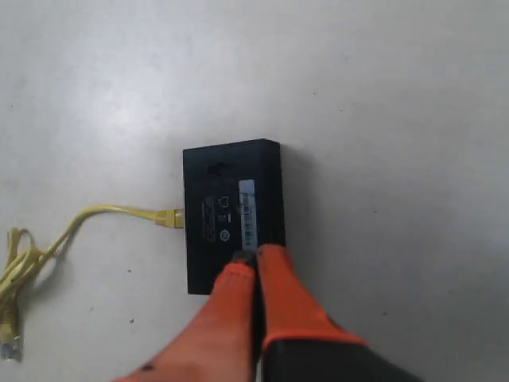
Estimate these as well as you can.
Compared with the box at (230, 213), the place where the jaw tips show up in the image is lower.
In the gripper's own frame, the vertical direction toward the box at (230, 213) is down.
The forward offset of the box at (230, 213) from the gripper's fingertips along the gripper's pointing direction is 0.091m.
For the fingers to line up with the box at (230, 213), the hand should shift 0.013m to the left.
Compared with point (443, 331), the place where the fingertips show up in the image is higher.
